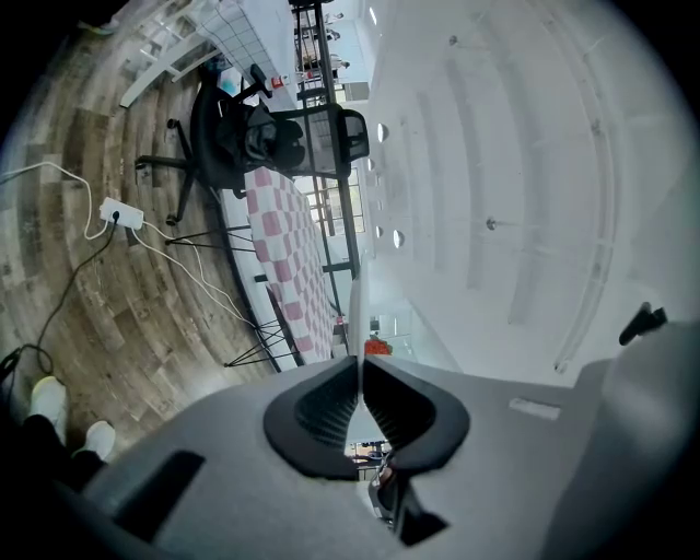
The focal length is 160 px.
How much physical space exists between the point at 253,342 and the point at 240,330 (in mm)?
226

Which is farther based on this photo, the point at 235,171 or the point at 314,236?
the point at 314,236

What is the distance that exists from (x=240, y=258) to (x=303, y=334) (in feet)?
3.46

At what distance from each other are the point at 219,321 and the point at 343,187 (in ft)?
4.72

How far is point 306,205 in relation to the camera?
3.545 ft

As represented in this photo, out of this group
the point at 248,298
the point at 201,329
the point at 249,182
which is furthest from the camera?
the point at 248,298

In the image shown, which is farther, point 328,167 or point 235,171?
point 328,167

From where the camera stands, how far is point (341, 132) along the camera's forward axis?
0.91m

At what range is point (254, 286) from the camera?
1.48 m

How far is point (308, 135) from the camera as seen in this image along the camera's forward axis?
34.38 inches

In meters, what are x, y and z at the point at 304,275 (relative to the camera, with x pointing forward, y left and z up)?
(0.876, 0.257, 0.023)

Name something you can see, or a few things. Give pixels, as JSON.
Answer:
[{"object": "strawberry", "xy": [378, 348]}, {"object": "plate", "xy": [357, 317]}]

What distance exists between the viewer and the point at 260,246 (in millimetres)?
606

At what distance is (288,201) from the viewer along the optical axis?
0.73 meters

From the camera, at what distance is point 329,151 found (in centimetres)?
95.1

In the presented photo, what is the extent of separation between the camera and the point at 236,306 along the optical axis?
51.35 inches

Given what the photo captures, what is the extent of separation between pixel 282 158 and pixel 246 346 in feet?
5.21

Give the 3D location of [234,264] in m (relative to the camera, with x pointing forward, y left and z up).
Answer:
(1.271, 1.029, 0.133)
